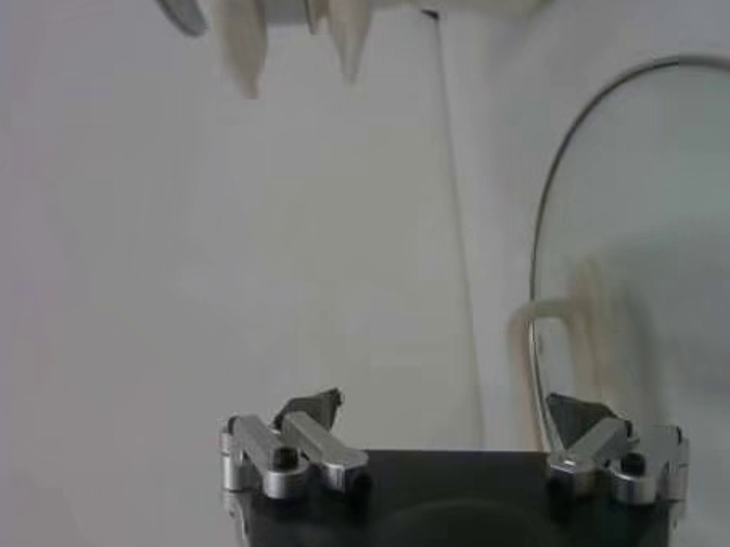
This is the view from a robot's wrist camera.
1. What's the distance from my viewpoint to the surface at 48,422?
22.5 inches
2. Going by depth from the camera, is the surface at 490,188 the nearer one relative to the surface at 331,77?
yes
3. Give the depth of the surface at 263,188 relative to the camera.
22.9 inches
